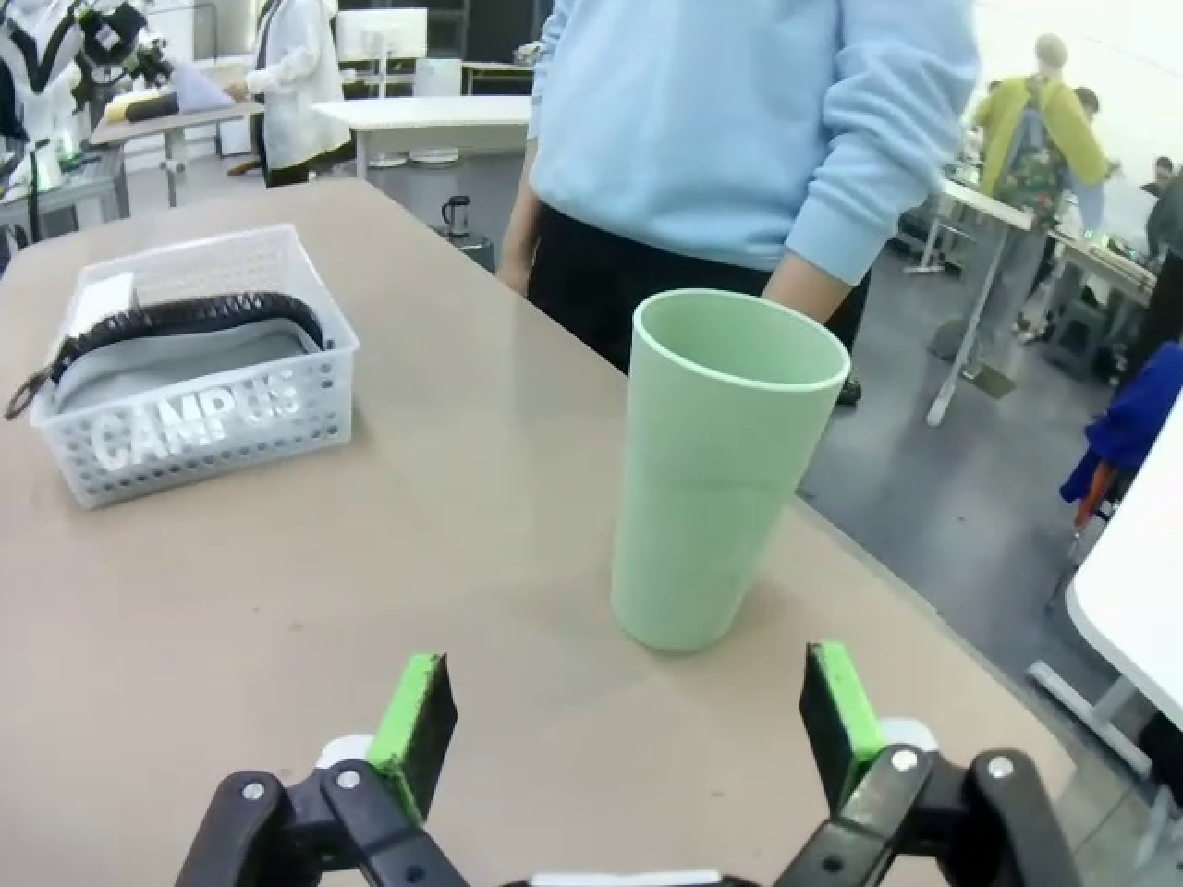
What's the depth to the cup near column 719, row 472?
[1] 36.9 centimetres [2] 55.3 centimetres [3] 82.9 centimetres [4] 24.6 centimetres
4
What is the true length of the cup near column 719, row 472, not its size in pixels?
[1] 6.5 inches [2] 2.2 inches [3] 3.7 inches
1
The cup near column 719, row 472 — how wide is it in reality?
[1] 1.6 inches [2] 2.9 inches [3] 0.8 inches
2
